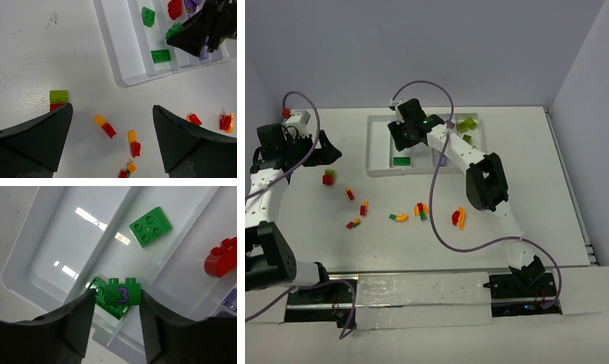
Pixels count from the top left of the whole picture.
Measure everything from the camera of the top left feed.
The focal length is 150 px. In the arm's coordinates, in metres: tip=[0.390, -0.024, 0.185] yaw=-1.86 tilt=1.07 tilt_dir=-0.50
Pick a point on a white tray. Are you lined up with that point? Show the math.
White tray: at (118, 44)
Going straight down, the gripper lands at: (86, 109)
Gap right in the picture ~ 0.069 m
Gap up in the picture ~ 0.158 m
Picture right, in the arm's axes = (cos(yaw), sin(yaw)) = (cos(-1.86), sin(-1.86)) = (-0.285, -0.958)
Picture up, in the arm's axes = (-sin(yaw), cos(yaw)) = (0.958, -0.285)
Move = gap right * picture right + gap up * picture up = 0.069 * (-0.285, -0.958) + 0.158 * (0.958, -0.285) = (0.132, -0.111) m
Target = tip + move = (0.390, -0.024) + (0.132, -0.111) = (0.522, -0.135) m
Distance to move = sqrt(0.132**2 + (-0.111)**2) = 0.172 m
Lined up (within 0.02 m)? 0.172 >= 0.02, so no
